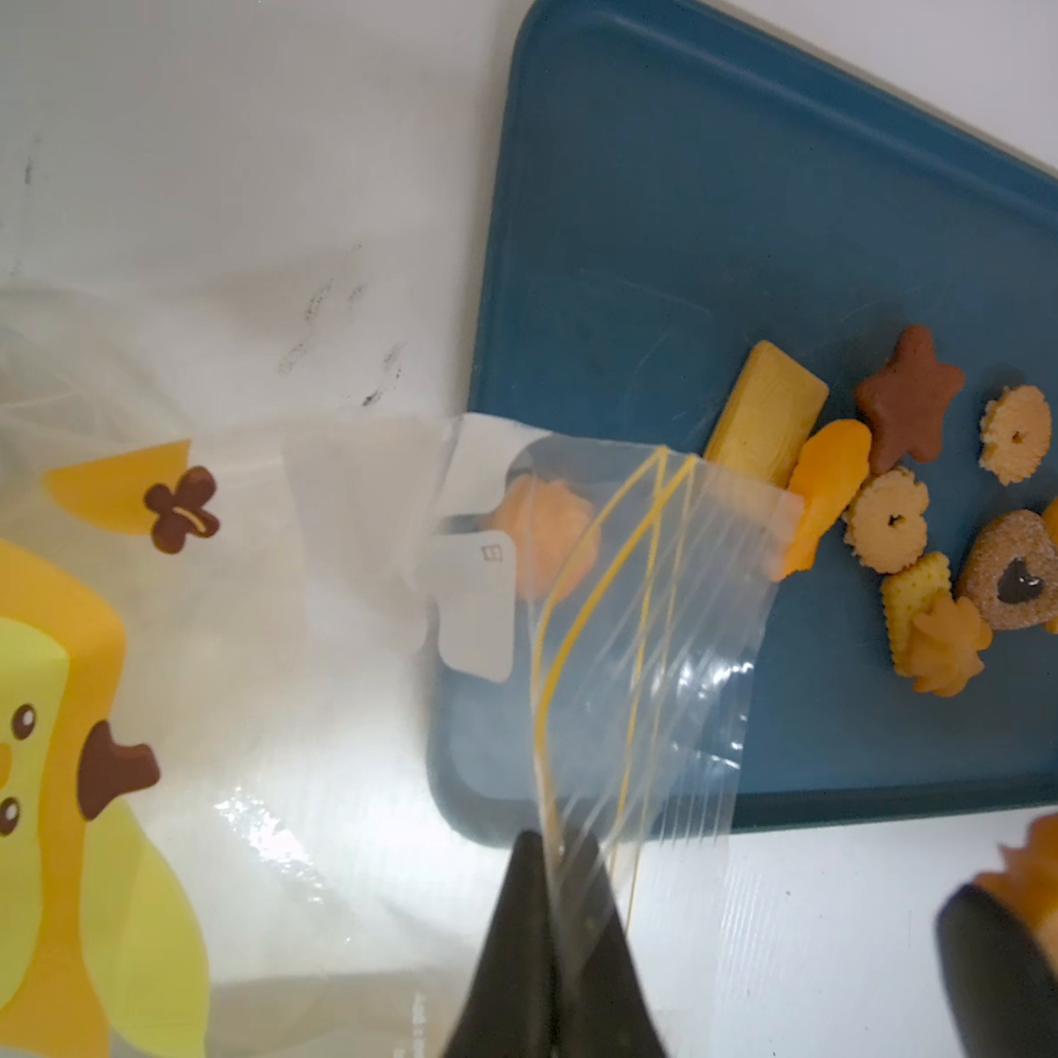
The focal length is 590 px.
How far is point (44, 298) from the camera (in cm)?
15.1
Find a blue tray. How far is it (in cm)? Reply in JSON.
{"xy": [733, 200], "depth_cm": 20.8}
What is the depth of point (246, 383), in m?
0.169
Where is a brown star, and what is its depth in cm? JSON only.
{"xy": [904, 398], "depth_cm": 22.2}
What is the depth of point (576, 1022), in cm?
6.1
